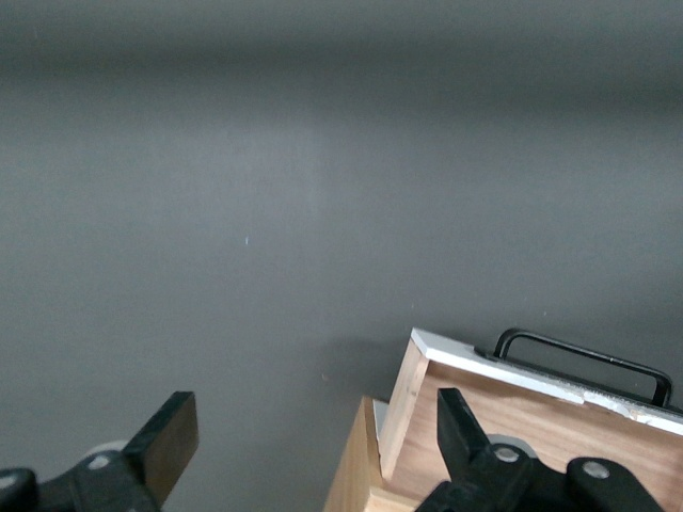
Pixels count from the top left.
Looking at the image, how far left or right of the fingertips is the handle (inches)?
right by 12.5 inches
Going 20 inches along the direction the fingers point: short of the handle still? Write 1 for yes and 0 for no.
0
